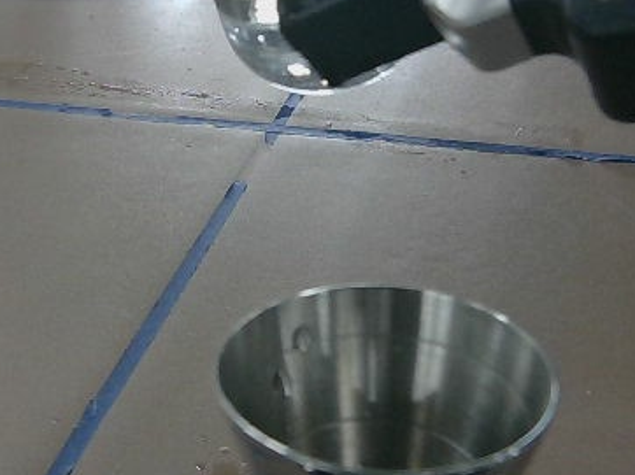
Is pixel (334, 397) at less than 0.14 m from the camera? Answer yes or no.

No

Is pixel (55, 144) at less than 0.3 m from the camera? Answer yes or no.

No

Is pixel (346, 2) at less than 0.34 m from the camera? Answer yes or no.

Yes

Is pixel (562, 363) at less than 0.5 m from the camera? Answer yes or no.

Yes

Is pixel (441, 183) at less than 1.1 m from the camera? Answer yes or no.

Yes

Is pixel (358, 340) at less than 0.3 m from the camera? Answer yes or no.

Yes

